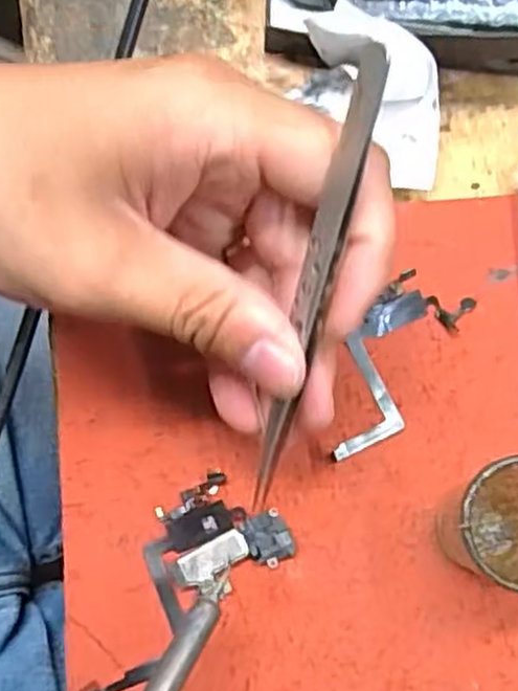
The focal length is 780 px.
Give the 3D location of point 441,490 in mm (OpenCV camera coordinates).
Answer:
(61, 49, 261)

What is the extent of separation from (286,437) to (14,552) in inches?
10.75

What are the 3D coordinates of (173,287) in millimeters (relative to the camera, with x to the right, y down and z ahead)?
(-22, -15, 200)

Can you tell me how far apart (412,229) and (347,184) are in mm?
97

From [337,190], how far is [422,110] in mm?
106

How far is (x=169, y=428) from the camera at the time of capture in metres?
0.263

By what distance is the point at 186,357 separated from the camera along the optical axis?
0.269 metres

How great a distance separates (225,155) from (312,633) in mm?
155

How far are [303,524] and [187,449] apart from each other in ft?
0.150

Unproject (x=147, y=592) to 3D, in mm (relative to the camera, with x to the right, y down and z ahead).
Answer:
(-36, 80, 252)

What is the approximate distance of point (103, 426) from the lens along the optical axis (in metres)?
0.262

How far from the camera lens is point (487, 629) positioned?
250 mm

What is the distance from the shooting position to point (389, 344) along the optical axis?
0.891 ft

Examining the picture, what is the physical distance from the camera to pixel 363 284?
196mm

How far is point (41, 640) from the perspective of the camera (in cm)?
42.6

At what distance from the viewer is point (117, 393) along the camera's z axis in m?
0.265

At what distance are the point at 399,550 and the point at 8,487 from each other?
27.3cm

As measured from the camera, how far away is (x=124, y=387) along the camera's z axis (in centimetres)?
26.6
